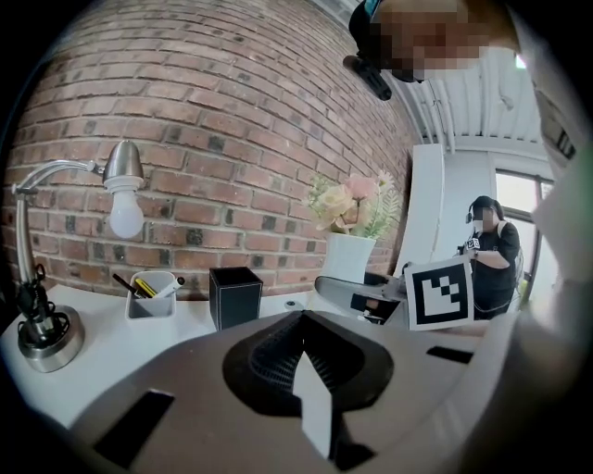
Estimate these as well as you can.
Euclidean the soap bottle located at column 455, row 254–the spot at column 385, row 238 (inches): no soap bottle in view
